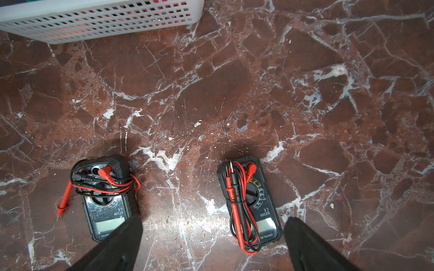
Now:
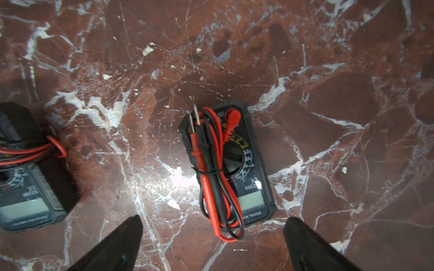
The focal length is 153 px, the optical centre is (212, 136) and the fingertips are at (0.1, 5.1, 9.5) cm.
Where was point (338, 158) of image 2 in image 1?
[326, 196]
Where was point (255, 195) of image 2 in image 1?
[267, 221]
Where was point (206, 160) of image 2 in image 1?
[236, 194]
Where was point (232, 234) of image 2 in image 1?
[252, 249]
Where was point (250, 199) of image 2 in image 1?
[264, 224]
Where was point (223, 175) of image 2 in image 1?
[246, 205]
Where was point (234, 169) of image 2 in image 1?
[252, 201]
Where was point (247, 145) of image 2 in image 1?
[260, 185]
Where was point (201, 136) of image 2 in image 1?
[234, 178]
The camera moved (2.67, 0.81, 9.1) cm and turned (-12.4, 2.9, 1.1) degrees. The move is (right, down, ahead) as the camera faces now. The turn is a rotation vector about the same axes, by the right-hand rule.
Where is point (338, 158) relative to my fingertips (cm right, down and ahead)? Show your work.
Match in image 1: (326, 196)
Lens distortion: small
With the camera's turn undone = (326, 196) rotated by (12.4, -2.9, -1.1) degrees = (309, 157)
Shift in x = 309 - 338 = -29 px
Pixels from centre = 309 - 212 = 97 px
Depth = (focal length · move right - pixels from centre · move ahead) / shift = (153 · 2.67 - 97 · 9.1) / (-29) = (408.51 - 882.7) / (-29) = -474.19 / (-29) = 16.4 cm
Right of the camera ≈ 13.7 cm
Down from the camera ≈ 2.2 cm
Offset = (right, down, depth) - fingertips = (13.7, 2.2, 16.4) - (0.1, 5.1, 9.5) = (13.6, -2.9, 6.9) cm
Is that point where the fingertips would close? no
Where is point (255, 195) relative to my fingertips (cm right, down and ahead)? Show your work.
Match in image 1: (267, 221)
Lens distortion: small, but non-square pixels can throw off triangulation
Depth by eye ≈ 14.8 cm
Right of the camera ≈ 4.2 cm
Down from the camera ≈ 5.4 cm
Offset = (right, down, depth) - fingertips = (4.2, 5.4, 14.8) - (0.1, 5.1, 9.5) = (4.1, 0.3, 5.3) cm
Is that point where the fingertips would close? no
